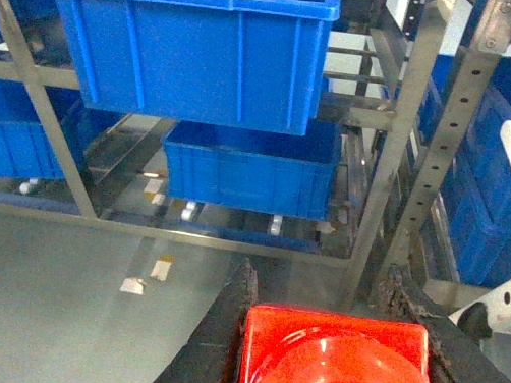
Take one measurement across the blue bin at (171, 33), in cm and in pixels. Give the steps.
True size ≈ 32.5 cm
Edge pixels: (64, 24), (327, 46)
Apparent size = √((327 − 64)² + (46 − 24)²) = 264 px
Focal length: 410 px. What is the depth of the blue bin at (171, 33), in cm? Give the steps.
Depth = focal length × true size ÷ apparent size = 410 × 32.5 ÷ 264 = 50.5 cm
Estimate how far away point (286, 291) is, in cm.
117.8
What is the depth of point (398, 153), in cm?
72.1
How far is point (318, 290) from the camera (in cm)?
118.8
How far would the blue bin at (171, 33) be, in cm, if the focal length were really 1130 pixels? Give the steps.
Depth = focal length × true size ÷ apparent size = 1130 × 32.5 ÷ 264 = 139.1 cm
